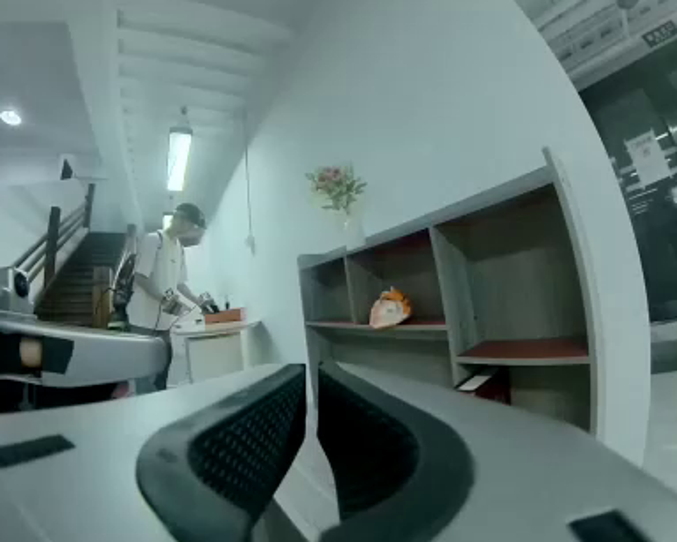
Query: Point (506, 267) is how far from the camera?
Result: 0.520m.
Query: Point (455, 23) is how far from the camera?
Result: 0.511m.
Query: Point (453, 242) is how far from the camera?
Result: 0.568m.
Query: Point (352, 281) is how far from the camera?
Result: 0.787m.
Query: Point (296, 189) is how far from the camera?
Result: 1.303m.
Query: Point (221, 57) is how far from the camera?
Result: 1.434m.
